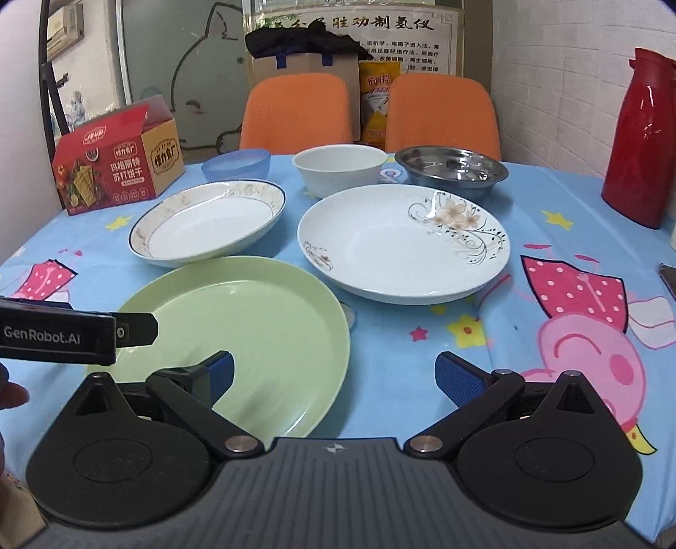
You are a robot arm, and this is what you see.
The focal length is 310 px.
**i need the depth for the spot at 207,224
I need it in millimetres. Roughly is fine.**
333

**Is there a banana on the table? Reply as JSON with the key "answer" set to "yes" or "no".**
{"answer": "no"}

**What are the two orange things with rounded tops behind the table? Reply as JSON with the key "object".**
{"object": "chairs"}

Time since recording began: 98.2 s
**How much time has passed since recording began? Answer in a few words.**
98.2 seconds

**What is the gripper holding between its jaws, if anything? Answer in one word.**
nothing

